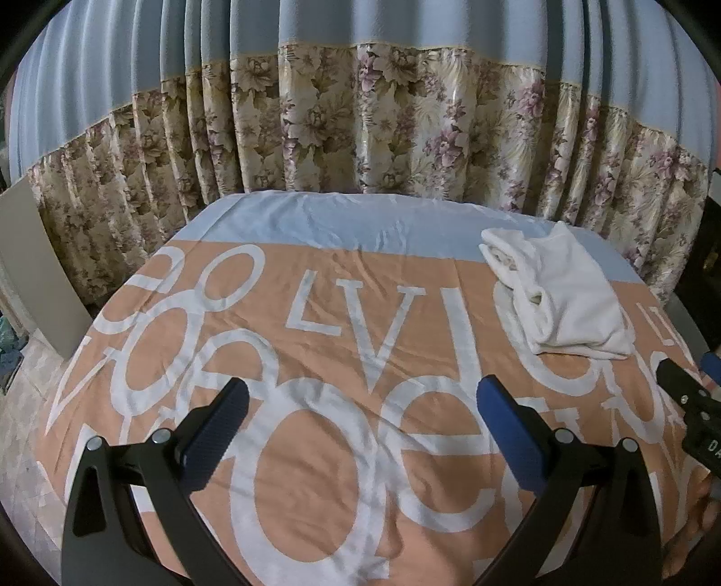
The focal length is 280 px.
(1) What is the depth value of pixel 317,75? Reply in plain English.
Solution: It's about 0.581 m away.
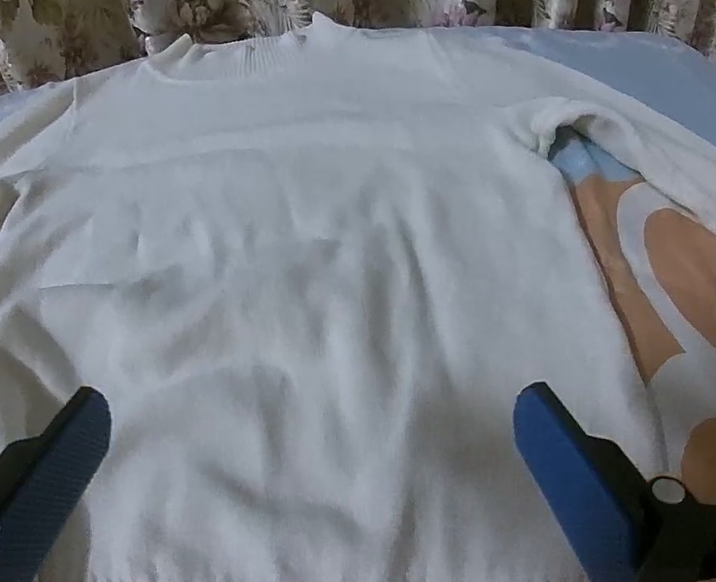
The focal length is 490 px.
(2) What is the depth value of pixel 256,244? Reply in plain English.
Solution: It's about 0.259 m away.
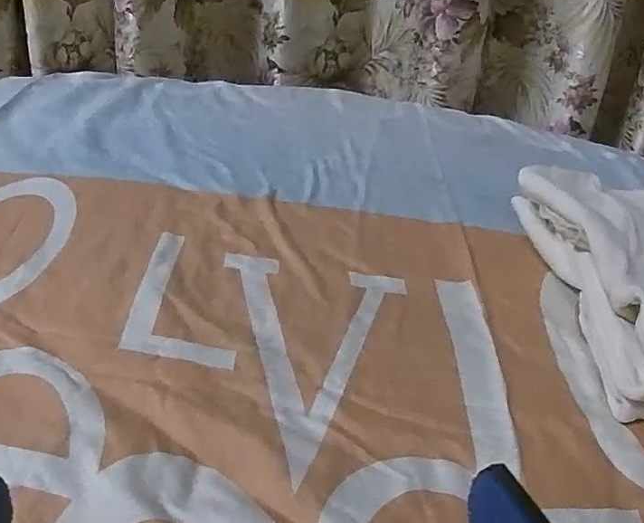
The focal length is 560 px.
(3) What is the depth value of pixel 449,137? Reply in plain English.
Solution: It's about 0.555 m away.
